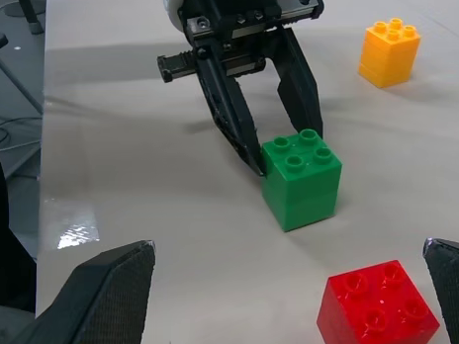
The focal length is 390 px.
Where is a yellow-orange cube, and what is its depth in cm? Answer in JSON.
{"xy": [389, 53], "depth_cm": 28.4}
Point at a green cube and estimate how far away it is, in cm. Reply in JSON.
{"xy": [303, 178], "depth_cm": 18.4}
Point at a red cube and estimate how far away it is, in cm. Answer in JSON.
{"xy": [377, 319], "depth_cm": 13.5}
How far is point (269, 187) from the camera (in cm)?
20.7
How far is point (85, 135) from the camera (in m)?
0.26
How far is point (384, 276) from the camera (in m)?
0.14
